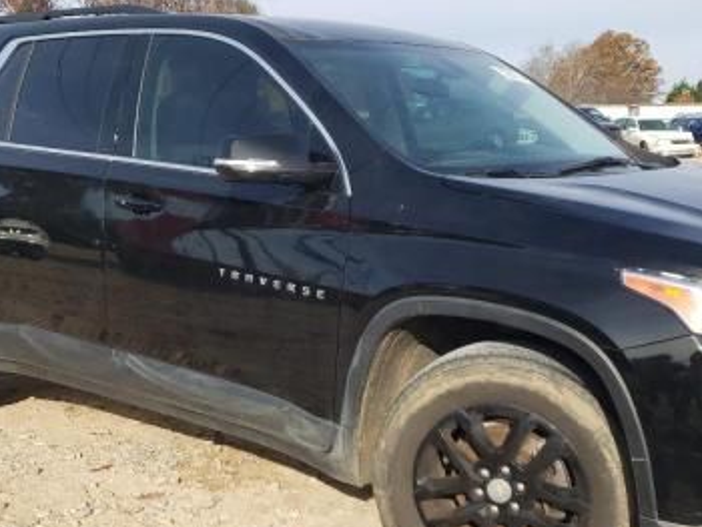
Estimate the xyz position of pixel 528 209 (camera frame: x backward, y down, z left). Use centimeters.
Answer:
(-281, -15, -51)

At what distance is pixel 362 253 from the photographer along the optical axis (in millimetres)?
3065

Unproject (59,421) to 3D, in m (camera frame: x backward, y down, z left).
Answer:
(-4.82, 0.77, 1.42)

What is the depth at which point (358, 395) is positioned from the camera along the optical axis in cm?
313

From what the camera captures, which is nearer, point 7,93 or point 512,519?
point 512,519

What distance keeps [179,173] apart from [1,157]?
1.06 m

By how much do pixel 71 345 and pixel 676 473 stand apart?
2.48 meters

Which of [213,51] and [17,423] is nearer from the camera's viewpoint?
[213,51]

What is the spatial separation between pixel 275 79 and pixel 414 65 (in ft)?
2.11

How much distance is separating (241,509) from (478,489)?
1197 millimetres

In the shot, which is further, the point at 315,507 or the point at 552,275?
the point at 315,507

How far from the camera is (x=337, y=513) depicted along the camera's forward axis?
3680mm

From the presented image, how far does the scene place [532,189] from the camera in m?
2.94

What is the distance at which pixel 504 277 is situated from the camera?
9.06 feet

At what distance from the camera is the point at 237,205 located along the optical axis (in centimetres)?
336

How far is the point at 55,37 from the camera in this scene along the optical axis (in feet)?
14.1

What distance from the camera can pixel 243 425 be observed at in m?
3.50

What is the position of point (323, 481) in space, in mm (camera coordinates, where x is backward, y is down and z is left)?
(-3966, 889, 110)

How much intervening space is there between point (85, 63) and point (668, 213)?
245cm

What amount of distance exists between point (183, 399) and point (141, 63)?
1297mm

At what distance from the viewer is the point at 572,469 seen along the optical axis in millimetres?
2740

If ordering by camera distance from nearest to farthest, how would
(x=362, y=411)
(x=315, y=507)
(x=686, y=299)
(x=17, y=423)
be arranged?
(x=686, y=299), (x=362, y=411), (x=315, y=507), (x=17, y=423)

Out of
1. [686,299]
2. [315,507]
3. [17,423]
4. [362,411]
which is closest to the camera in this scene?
[686,299]
